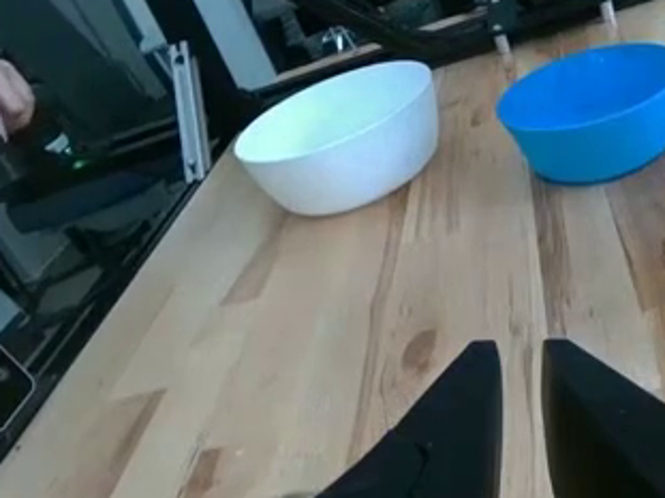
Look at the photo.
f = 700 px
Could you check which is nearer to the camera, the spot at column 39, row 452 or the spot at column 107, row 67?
the spot at column 39, row 452

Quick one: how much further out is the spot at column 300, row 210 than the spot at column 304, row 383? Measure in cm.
15.7 cm

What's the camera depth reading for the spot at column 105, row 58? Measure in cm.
253.8 cm

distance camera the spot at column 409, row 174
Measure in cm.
51.2 cm

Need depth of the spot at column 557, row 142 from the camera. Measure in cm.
38.9 cm

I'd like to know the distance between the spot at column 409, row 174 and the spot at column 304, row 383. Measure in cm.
20.0 cm

